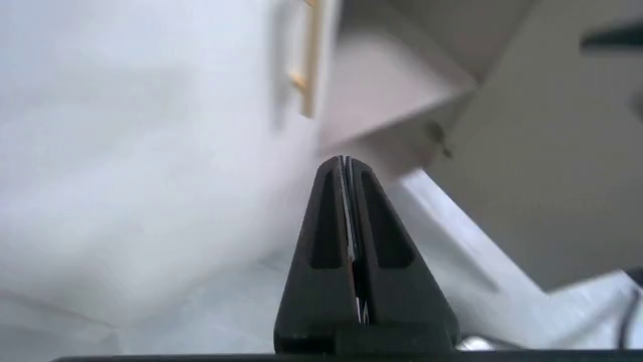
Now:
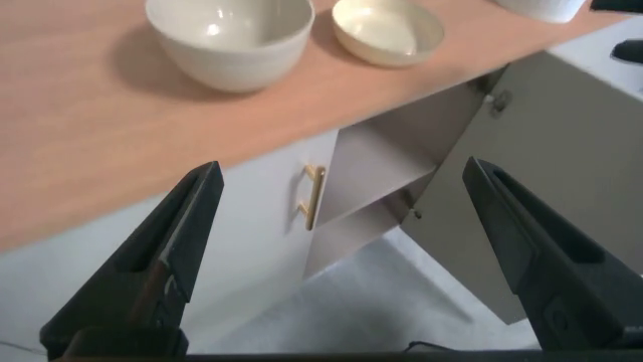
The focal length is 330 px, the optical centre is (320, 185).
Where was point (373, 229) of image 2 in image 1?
[391, 173]
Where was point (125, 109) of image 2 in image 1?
out of view
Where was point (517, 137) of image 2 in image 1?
[603, 19]
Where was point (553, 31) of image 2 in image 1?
out of view
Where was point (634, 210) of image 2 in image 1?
out of view
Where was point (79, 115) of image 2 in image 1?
out of view
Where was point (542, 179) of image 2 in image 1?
[632, 81]
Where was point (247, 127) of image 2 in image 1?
out of view
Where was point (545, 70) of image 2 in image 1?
out of view
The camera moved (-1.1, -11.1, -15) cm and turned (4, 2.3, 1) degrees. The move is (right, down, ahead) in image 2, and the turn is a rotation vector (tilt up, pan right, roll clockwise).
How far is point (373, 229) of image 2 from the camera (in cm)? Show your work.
Match in image 1: (391, 173)
Lens distortion: small
Corrected for the turn = (391, 173) rotated by (-4, -2.3, -1) degrees = (377, 195)
Parallax in y = 195 - 229 = -34 px
Pixels from centre = 195 - 185 = 10 px
Depth = (focal length * move down - pixels from centre * move ahead) / parallax = (330 * (-11.1) - 10 * (-15)) / (-34) = (-3663 - (-150)) / (-34) = -3513 / (-34) = 103.3 cm
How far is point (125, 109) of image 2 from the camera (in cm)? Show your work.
Match in image 1: out of view, so can't triangulate
Depth by eye: about 30.0 cm
